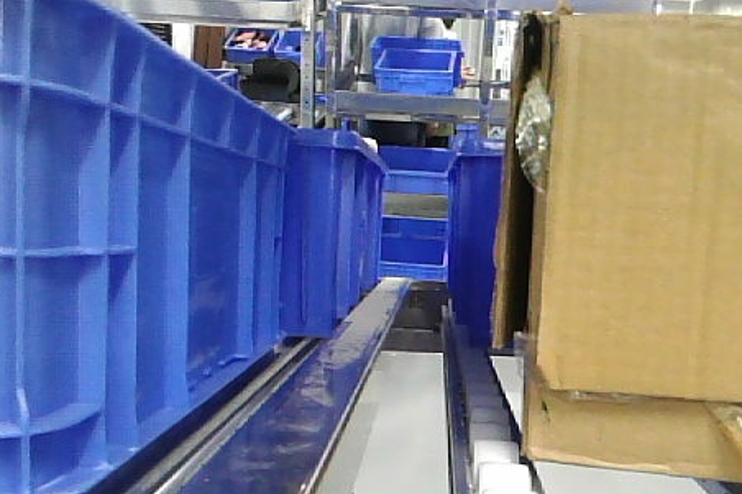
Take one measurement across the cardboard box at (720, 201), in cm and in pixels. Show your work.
Real span ≈ 18.8 cm
Opposite edges: (720, 17), (720, 480)
Span in pixels = 480 - 17 = 463 px
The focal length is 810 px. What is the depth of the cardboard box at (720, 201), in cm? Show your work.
Depth = focal length · real span / span in pixels = 810 · 18.8 / 463 = 32.9 cm
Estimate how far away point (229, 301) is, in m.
0.47
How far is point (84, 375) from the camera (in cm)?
28.0
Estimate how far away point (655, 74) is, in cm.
32.1
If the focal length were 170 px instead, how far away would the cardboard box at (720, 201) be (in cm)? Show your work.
Depth = focal length · real span / span in pixels = 170 · 18.8 / 463 = 6.9 cm
